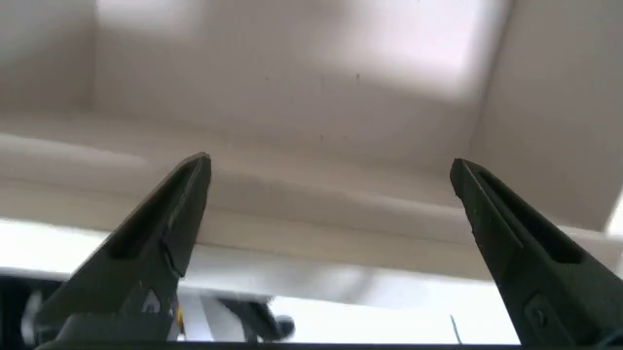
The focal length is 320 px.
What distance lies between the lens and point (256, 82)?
26.7 centimetres

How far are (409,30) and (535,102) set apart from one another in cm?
11.1

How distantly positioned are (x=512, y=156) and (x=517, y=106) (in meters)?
0.04

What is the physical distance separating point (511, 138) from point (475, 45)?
90 millimetres

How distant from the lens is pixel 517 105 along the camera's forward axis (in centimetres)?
23.4

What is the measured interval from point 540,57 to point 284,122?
0.632 feet

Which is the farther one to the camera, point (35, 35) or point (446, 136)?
point (446, 136)

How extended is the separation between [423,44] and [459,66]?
38 millimetres

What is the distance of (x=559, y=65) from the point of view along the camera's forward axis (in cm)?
19.8

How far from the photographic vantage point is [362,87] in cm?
27.3

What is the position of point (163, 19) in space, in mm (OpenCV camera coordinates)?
(-115, -120, 249)

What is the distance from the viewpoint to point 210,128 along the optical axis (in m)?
0.27

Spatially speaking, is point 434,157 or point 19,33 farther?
point 434,157

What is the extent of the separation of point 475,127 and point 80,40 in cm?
32.9

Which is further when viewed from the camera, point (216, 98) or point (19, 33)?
point (216, 98)

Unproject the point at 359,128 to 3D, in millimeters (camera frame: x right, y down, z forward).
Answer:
(45, -39, 282)

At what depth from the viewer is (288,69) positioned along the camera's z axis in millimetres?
265

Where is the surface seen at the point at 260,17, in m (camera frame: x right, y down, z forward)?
(-0.039, -0.124, 0.253)

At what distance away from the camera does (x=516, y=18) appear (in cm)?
24.7

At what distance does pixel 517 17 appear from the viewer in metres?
0.25

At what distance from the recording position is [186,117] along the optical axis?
27.0 centimetres
